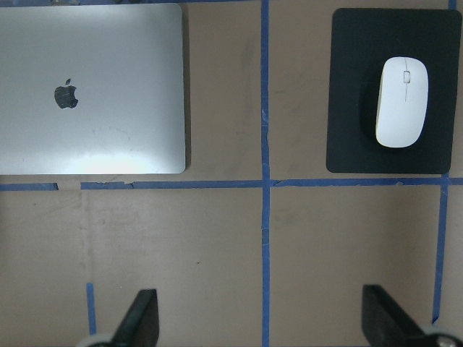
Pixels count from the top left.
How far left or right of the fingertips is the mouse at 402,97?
19.3 cm to the right.

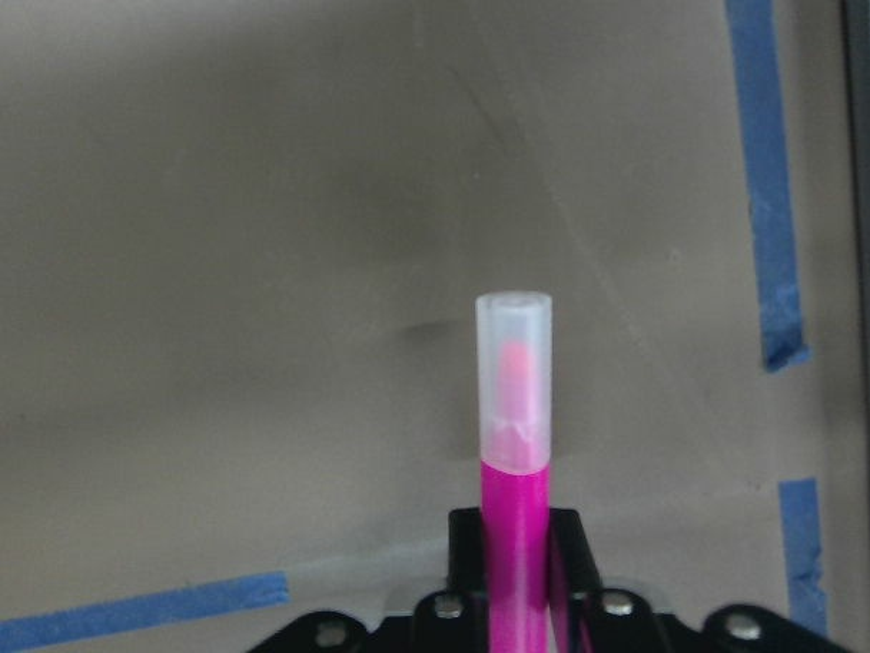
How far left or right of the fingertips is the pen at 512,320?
0.2 cm to the left.

